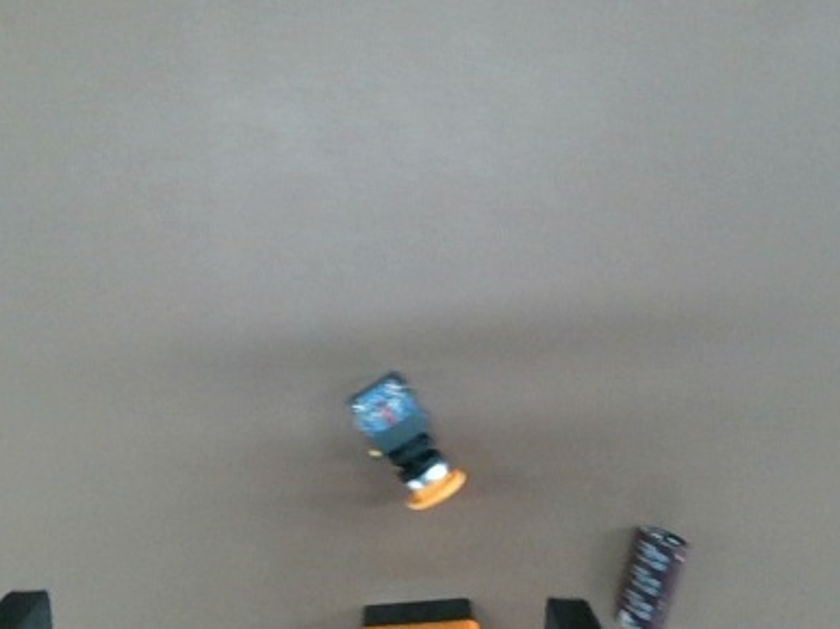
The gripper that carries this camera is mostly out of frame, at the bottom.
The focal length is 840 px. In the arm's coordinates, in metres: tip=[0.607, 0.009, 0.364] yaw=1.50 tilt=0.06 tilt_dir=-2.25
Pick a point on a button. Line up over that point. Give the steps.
Button: at (404, 434)
Spot straight below the gripper: (370, 362)
Offset right in the image ≈ 0.021 m
Offset up in the image ≈ -0.043 m
Image right, in the arm's axes = (cos(yaw), sin(yaw)) = (cos(1.50), sin(1.50)) = (0.071, 0.997)
Image up, in the arm's axes = (-sin(yaw), cos(yaw)) = (-0.997, 0.071)
Move = offset right × image right + offset up × image up = 0.021 × (0.071, 0.997) + (-0.043) × (-0.997, 0.071) = (0.044, 0.018) m
Goal = tip + move = (0.607, 0.009) + (0.044, 0.018) = (0.651, 0.027) m
Length of the move = √(0.044² + 0.018²) = 0.048 m
Lined up before the move (within 0.02 m)? 0.048 ≥ 0.02, so no
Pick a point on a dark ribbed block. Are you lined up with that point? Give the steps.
Dark ribbed block: at (652, 580)
Spot straight below the gripper: (370, 362)
Offset right in the image ≈ 0.173 m
Offset up in the image ≈ -0.135 m
Image right, in the arm's axes = (cos(yaw), sin(yaw)) = (cos(1.50), sin(1.50)) = (0.071, 0.997)
Image up, in the arm's axes = (-sin(yaw), cos(yaw)) = (-0.997, 0.071)
Move = offset right × image right + offset up × image up = 0.173 × (0.071, 0.997) + (-0.135) × (-0.997, 0.071) = (0.147, 0.163) m
Goal = tip + move = (0.607, 0.009) + (0.147, 0.163) = (0.754, 0.172) m
Length of the move = √(0.147² + 0.163²) = 0.219 m
Lined up (within 0.02 m)? 0.219 ≥ 0.02, so no
